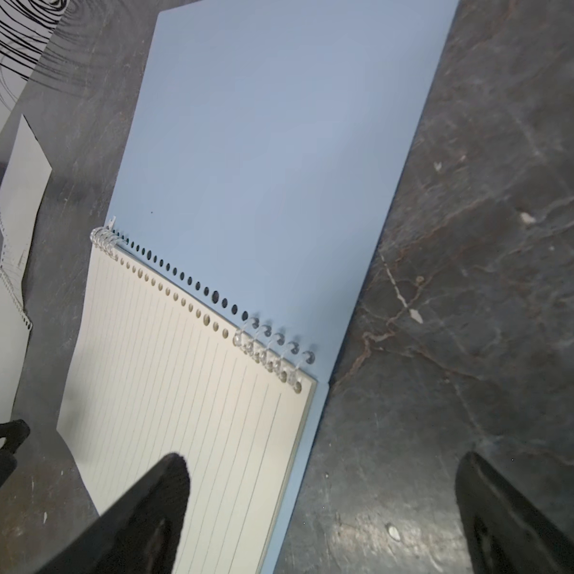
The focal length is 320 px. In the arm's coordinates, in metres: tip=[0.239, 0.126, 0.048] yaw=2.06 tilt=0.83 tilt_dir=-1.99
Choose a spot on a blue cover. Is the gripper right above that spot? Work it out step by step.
Blue cover: pixel (285, 88)
Going straight down, the gripper lands at: (381, 436)
Offset right in the picture: about -0.050 m
Offset up in the picture: about 0.163 m
Picture right, in the arm's axes = (cos(yaw), sin(yaw)) = (cos(2.06), sin(2.06)) = (-0.470, 0.883)
Picture up, in the arm's axes = (-sin(yaw), cos(yaw)) = (-0.883, -0.470)
Move = offset right * picture right + offset up * picture up = -0.050 * (-0.470, 0.883) + 0.163 * (-0.883, -0.470) = (-0.120, -0.121) m
Goal = tip + move = (0.239, 0.126) + (-0.120, -0.121) = (0.119, 0.005) m
Length of the move = sqrt((-0.120)^2 + (-0.121)^2) = 0.170 m
Lined up (within 0.02 m)? 0.170 >= 0.02, so no
